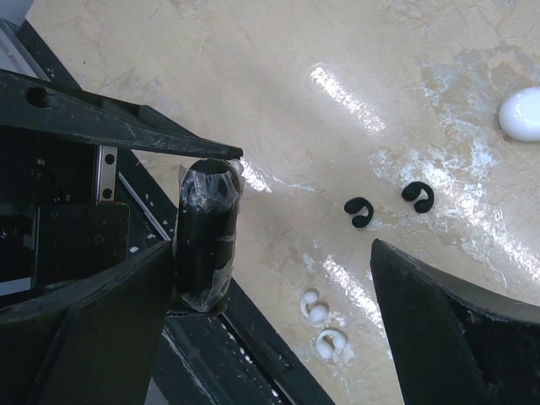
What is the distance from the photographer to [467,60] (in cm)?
27.1

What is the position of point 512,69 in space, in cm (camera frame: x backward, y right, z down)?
(-25.9, 18.6, -10.9)

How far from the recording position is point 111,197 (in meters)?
0.193

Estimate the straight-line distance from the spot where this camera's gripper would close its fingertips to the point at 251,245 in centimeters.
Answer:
18.8

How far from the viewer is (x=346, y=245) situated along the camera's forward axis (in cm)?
30.2

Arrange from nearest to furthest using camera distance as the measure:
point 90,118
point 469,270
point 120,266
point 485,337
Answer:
point 485,337 → point 120,266 → point 90,118 → point 469,270

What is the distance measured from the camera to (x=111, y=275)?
9.9cm

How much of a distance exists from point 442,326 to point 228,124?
0.999ft

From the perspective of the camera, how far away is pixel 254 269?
0.334 metres

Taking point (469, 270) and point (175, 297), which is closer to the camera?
point (175, 297)

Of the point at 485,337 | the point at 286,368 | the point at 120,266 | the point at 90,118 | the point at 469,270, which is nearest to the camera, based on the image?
the point at 485,337

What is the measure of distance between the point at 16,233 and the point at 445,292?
0.602ft

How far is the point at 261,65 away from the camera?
33.7 cm

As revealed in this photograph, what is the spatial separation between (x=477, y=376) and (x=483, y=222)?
22.9 cm

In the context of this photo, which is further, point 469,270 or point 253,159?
point 253,159

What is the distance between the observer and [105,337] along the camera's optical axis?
0.281ft

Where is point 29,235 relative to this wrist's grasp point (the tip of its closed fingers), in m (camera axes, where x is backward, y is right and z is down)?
(-0.013, -0.121, -0.004)

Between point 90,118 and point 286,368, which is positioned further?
point 286,368

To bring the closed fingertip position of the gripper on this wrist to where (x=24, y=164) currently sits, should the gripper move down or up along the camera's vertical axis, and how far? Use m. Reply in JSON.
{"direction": "up", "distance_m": 0.037}

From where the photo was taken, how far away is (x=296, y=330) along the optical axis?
1.037 feet

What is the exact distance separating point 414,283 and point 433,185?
0.201m

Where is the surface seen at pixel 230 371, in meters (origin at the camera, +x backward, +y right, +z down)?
(-0.335, -0.047, 0.167)

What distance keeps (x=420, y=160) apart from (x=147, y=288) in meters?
0.246

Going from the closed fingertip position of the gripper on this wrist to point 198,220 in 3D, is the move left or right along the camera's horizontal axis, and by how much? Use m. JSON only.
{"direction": "left", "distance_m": 0.030}

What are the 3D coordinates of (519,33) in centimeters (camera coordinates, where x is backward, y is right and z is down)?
(-25.8, 19.1, -13.7)

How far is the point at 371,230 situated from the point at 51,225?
0.236 m

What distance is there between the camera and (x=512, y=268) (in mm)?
255
